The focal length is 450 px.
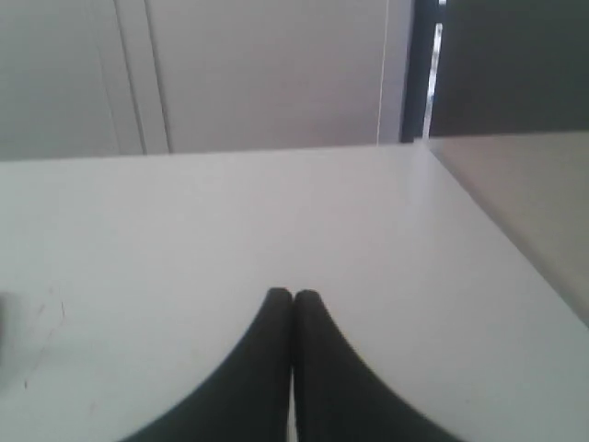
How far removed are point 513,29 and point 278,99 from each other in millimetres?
468

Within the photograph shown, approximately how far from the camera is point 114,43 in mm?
904

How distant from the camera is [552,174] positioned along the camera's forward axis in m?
0.653

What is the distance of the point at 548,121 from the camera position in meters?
0.832

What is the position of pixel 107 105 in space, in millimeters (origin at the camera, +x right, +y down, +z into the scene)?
(-390, -203, 957)

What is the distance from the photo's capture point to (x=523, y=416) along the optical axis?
305 mm

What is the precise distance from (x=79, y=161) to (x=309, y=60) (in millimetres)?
504

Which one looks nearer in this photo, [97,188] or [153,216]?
[153,216]

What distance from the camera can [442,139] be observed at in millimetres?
784

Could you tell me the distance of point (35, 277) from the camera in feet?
1.479

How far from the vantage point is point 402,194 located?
59.3 centimetres

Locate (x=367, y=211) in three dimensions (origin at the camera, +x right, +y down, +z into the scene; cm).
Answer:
(9.1, 1.1, 55.5)

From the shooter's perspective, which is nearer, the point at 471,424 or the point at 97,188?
the point at 471,424

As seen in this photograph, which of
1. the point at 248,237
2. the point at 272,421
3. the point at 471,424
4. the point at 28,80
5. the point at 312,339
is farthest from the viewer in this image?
the point at 28,80

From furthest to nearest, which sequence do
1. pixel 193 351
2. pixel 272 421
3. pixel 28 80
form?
pixel 28 80 > pixel 193 351 > pixel 272 421

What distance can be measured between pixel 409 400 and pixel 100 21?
980 millimetres

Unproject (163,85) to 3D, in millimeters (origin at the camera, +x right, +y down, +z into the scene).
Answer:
(-271, -245, 952)

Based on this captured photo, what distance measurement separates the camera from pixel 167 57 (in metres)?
0.929

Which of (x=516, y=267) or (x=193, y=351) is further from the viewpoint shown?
(x=516, y=267)

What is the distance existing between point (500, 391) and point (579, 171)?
0.463 metres

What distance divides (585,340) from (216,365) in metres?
0.291

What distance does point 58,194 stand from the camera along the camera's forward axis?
610 millimetres

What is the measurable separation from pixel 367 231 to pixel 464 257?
10.5 centimetres
